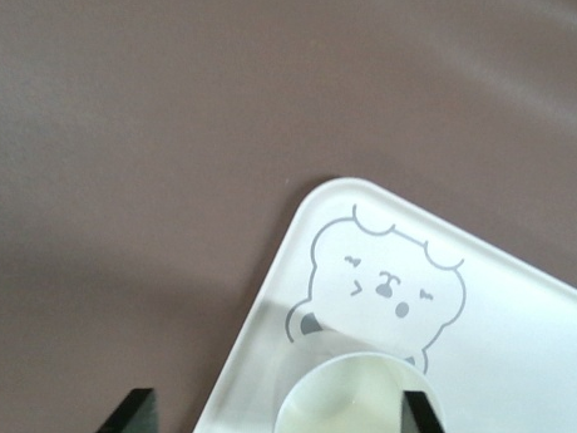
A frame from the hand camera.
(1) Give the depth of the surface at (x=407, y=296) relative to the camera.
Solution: about 11.3 inches
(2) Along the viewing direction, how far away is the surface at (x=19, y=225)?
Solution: about 10.2 inches
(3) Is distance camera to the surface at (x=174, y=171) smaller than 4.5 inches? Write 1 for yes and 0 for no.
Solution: 0
